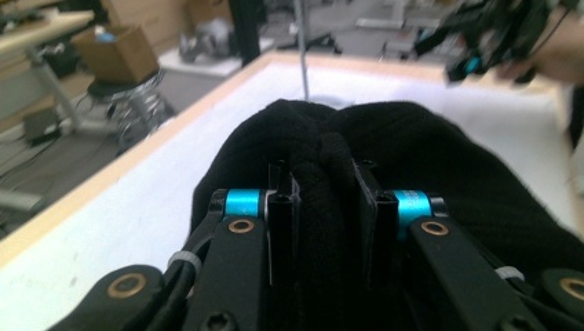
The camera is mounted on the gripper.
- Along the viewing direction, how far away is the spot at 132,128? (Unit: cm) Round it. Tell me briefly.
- Somewhere near 156 cm.
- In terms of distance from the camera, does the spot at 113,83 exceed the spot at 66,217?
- yes
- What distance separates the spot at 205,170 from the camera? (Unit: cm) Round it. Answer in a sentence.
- The depth is 40 cm.
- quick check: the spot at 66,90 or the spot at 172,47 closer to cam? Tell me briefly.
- The spot at 66,90, I think.
